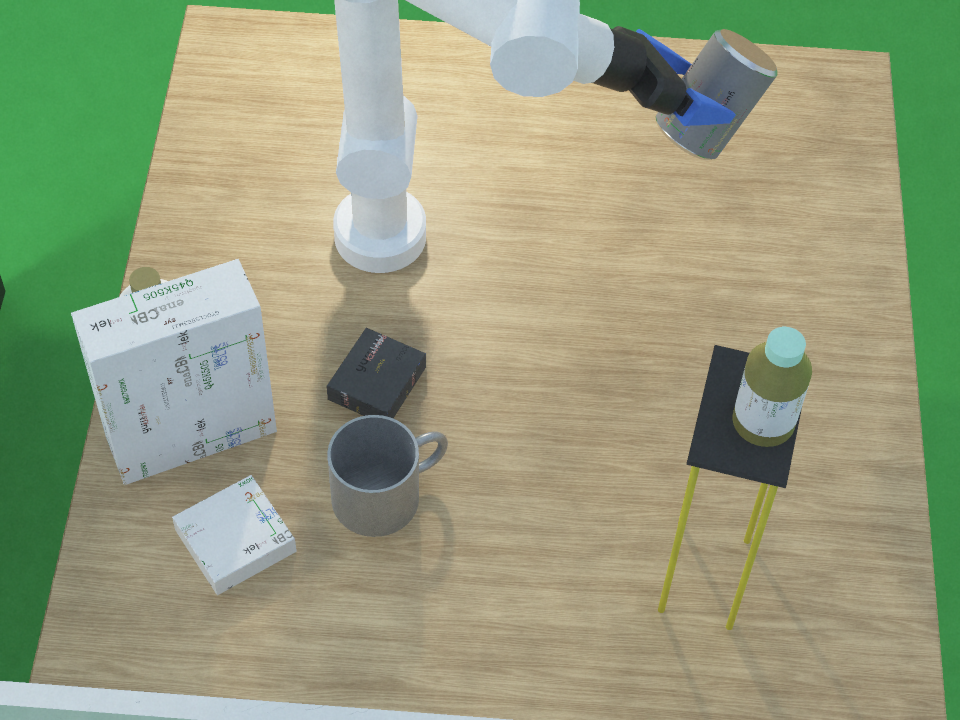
What's the camera depth reading for the bottle at (773,388)? Answer in a sentence.
Answer: From where the picture was taken, the bottle at (773,388) is about 139 cm away.
Does the box at (234,534) fall at a range of less than 70 cm from the camera?
Answer: No.
What is the true 3D distance from the surface at (374,55) to the box at (234,534)? Answer in a sentence.
Answer: The distance from the surface at (374,55) to the box at (234,534) is 48 cm.
Given the surface at (589,271) and the surface at (374,55), return the one closer to the camera. Answer in a sentence.
Answer: Looking at the surface at (589,271) and the surface at (374,55), the camera sits closer to the surface at (374,55).
